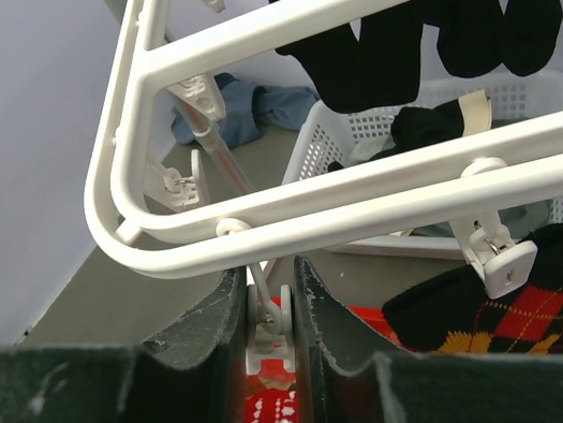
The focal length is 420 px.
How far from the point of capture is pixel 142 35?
0.188 meters

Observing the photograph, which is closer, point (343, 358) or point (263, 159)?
point (343, 358)

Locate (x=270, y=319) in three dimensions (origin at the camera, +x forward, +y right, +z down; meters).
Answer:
(0.129, -0.003, 0.033)

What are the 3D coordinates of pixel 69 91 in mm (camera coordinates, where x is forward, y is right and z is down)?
(817, -415, -234)

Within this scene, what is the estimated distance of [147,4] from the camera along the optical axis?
0.656ft

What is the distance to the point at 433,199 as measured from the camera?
104 mm

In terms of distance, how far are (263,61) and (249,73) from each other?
0.059 meters

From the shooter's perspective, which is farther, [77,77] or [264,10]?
[77,77]

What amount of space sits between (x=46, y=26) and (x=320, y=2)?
2.603 feet

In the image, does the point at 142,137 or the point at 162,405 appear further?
the point at 142,137

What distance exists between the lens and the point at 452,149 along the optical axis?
0.350 feet

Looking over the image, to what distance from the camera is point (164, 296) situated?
69.5cm

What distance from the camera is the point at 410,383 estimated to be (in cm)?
3.3

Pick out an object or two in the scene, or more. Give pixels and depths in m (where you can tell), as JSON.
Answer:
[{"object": "hanger", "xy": [371, 200]}, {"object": "white clip", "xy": [265, 343], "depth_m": 0.129}]

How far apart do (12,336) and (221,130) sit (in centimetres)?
58.6

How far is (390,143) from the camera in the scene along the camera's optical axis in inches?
25.11

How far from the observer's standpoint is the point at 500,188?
0.329 feet

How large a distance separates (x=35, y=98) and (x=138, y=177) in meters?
0.765
